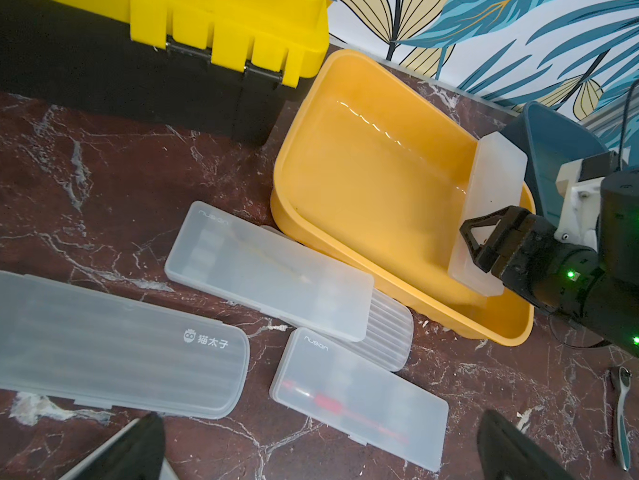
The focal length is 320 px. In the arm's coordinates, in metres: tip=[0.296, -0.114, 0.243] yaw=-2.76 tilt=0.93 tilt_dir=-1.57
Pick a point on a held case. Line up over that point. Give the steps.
Held case: pixel (493, 176)
Going straight down, the gripper lands at: (209, 393)
Error right in the picture ≈ 0.311 m
Error up in the picture ≈ 0.236 m
Picture right, in the arm's axes = (cos(yaw), sin(yaw)) = (cos(-2.76), sin(-2.76)) = (-0.928, -0.372)
Picture up, in the arm's axes = (-sin(yaw), cos(yaw)) = (0.372, -0.928)
Move = error right × picture right + error up × picture up = 0.311 × (-0.928, -0.372) + 0.236 × (0.372, -0.928) = (-0.201, -0.335) m
New position = tip + move = (0.296, -0.114) + (-0.201, -0.335) = (0.095, -0.449) m
Length of the move = √((-0.201)² + (-0.335)²) = 0.391 m
Lined up before the move (within 0.02 m)? 0.391 ≥ 0.02, so no
